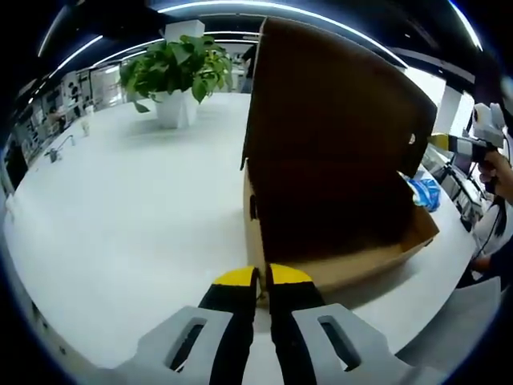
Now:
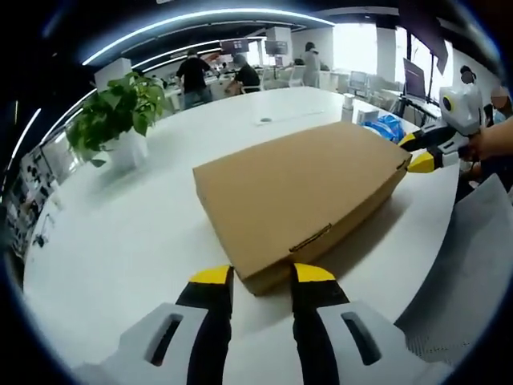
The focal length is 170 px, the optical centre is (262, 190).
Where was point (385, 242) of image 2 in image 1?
[386, 303]
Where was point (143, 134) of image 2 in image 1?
[199, 100]
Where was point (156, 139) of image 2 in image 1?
[208, 110]
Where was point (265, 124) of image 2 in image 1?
hidden
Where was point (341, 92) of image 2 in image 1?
hidden
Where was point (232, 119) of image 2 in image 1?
hidden
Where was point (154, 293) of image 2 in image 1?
[150, 263]
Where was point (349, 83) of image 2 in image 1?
hidden
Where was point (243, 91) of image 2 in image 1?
hidden
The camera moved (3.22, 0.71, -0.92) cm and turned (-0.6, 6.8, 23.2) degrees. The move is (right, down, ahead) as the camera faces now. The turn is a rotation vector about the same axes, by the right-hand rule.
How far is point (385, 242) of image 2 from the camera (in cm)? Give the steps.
Same point in image 1: (386, 303)
Lens distortion: too large to triangulate
Depth by eye ≈ 19.0 cm
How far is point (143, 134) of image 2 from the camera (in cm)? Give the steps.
Same point in image 1: (199, 100)
Lens distortion: too large to triangulate
Depth by eye ≈ 34.2 cm
